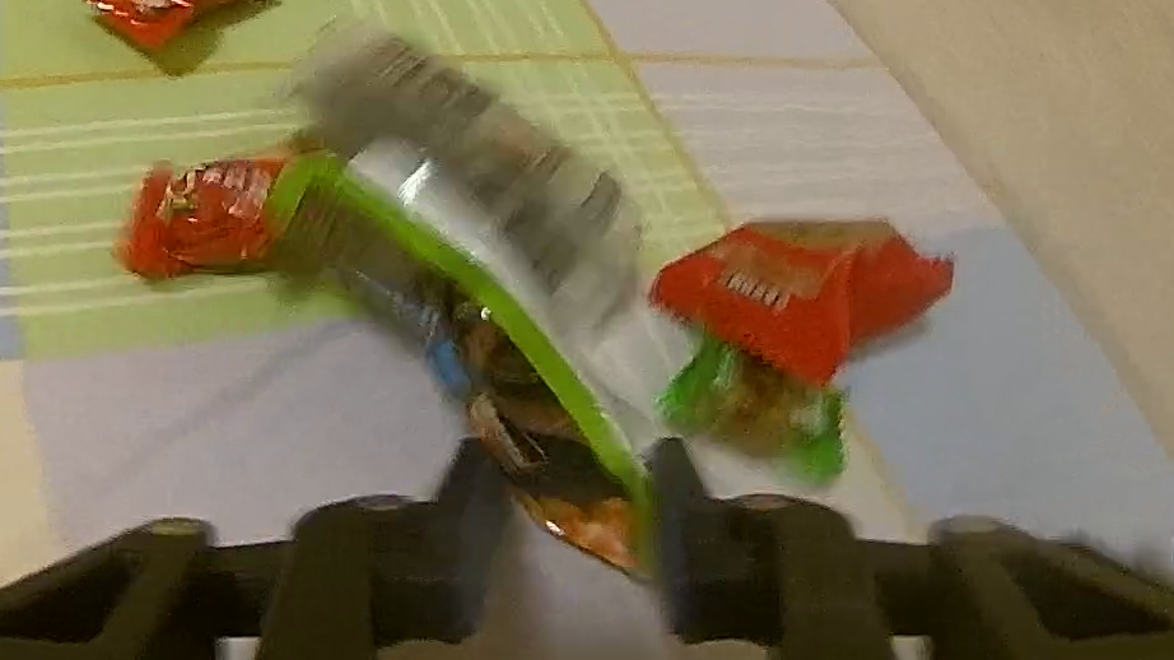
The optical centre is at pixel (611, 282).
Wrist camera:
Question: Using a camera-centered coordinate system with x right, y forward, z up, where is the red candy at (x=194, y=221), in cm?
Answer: [-7.4, 17.6, 0.2]

